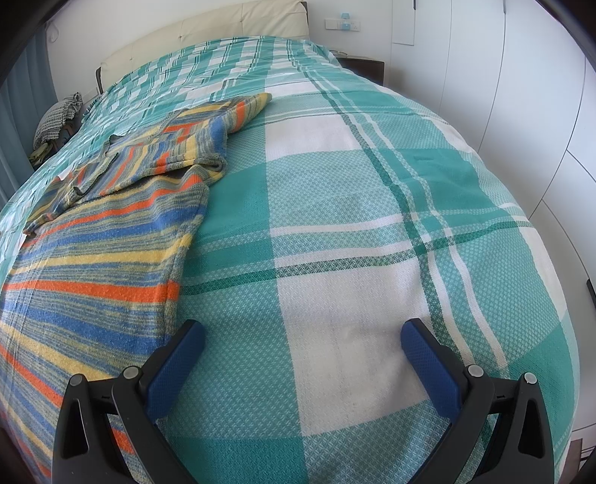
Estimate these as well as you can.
**How far does pixel (261, 328) lie from the point of view of this shot? No need to be exact.**
89mm

**From the viewpoint of this shot, is pixel (261, 105) under 500mm away? Reply YES or NO.**
YES

**Camera-to-pixel (359, 409) range? No need to be exact.**
65mm

**Quick check: how far is pixel (178, 430) from pixel (261, 105)? No need to be exact.**
285mm

**Does pixel (178, 430) fall at a range of less than 40mm from the camera? Reply YES or NO.**
NO

**Depth estimate for pixel (490, 217), please. No need to be exact.**
117mm

**Depth estimate for pixel (120, 221), please. No need to be exact.**
145mm

